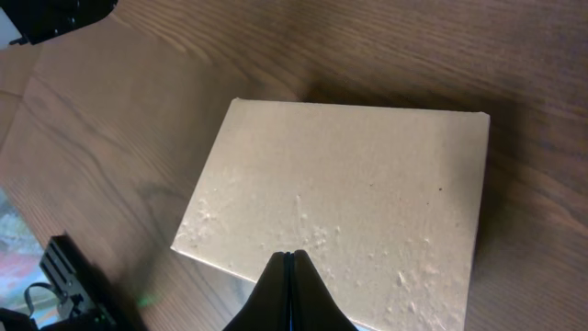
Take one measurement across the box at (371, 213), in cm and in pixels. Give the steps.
Actual size ≈ 20.3 cm
Endpoints: (195, 191), (476, 227)
Apparent size = sqrt((476 - 195)^2 + (227 - 191)^2) = 283 px
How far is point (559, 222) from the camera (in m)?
0.230
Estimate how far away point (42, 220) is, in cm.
57.6
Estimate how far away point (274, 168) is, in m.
0.225
